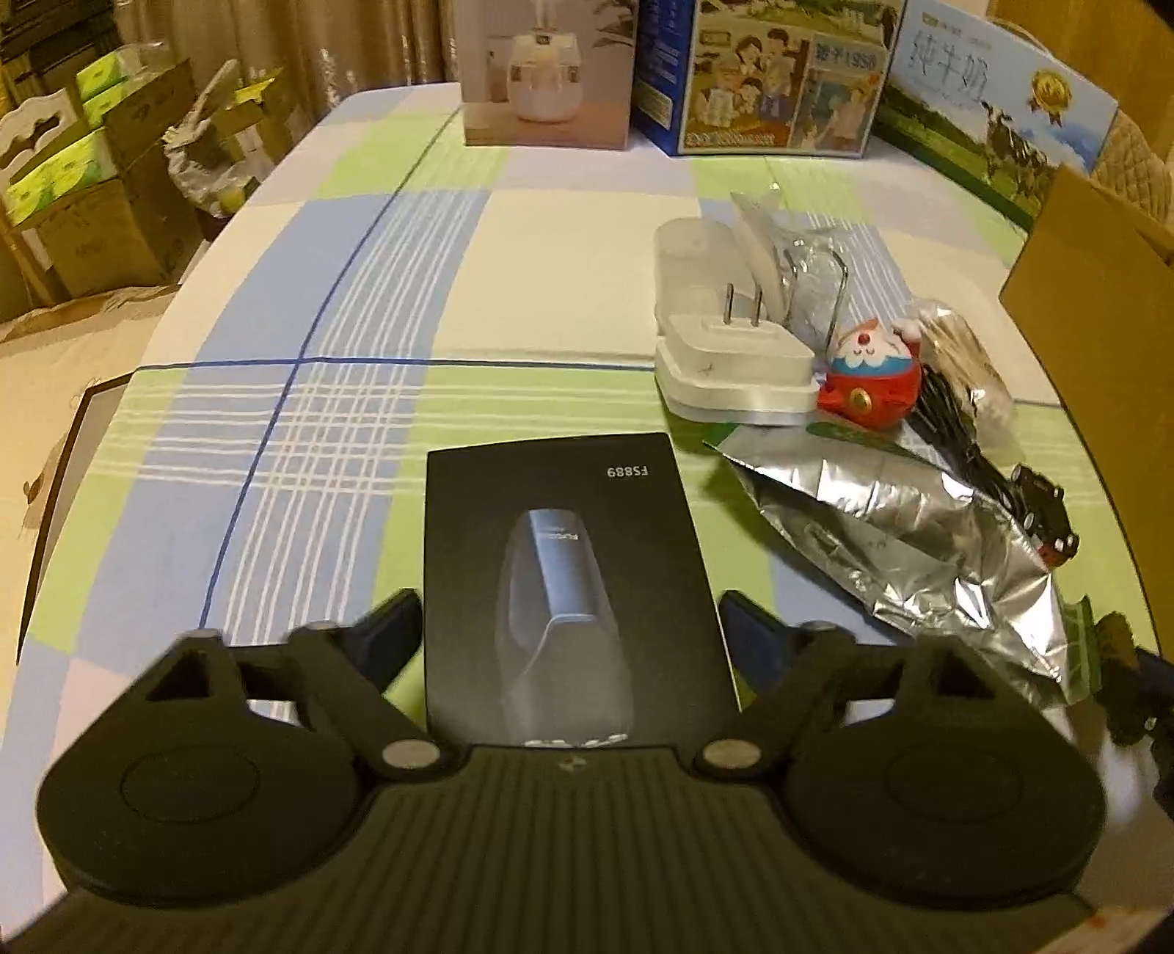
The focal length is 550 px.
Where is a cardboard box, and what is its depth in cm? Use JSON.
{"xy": [572, 621], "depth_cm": 12.7}
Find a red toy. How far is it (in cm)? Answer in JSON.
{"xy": [874, 365], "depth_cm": 21.3}
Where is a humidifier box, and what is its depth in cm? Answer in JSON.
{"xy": [544, 67], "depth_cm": 33.7}
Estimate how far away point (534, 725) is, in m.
0.119
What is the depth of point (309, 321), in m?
0.276
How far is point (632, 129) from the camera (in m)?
0.423
